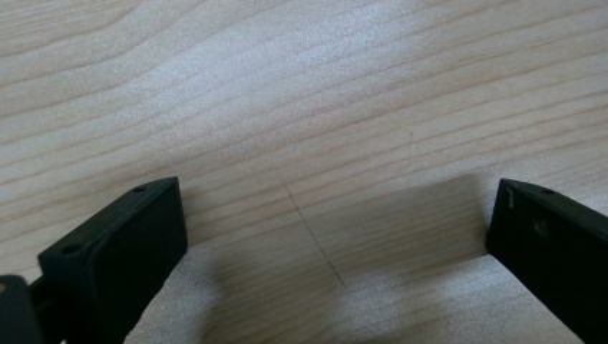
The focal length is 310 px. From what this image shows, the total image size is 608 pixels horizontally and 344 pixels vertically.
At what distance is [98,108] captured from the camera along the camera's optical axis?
0.096 metres

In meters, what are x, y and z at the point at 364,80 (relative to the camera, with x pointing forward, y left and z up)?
(0.096, -0.019, 0.028)

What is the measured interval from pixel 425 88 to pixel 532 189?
0.135 feet

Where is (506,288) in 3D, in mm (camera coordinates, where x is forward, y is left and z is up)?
(95, -63, -36)

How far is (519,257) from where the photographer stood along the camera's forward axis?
7.6 centimetres

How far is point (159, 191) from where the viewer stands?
0.242 feet

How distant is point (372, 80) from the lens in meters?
0.096

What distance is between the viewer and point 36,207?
3.77 inches

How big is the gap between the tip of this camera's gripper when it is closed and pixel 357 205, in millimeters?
18

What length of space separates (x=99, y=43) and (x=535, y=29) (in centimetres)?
13.6

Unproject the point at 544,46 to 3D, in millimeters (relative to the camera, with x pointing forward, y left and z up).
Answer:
(96, -75, 39)

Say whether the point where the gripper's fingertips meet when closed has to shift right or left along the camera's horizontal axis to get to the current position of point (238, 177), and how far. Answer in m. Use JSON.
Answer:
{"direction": "left", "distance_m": 0.031}

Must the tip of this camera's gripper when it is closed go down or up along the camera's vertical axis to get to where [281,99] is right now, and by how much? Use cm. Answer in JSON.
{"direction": "up", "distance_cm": 2.9}

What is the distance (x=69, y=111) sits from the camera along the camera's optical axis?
96 millimetres

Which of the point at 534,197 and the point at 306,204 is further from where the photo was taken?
the point at 306,204

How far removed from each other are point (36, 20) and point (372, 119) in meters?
0.109

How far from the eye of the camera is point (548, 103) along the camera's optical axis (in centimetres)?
9.5

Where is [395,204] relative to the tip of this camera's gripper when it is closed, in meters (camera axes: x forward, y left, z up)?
(-0.017, -0.017, -0.003)

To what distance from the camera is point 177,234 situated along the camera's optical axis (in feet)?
0.262

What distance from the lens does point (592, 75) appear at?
0.095 meters

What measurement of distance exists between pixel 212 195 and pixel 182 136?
2.0cm

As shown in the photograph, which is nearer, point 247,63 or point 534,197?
point 534,197

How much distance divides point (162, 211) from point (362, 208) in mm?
56

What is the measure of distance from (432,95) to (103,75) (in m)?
0.102
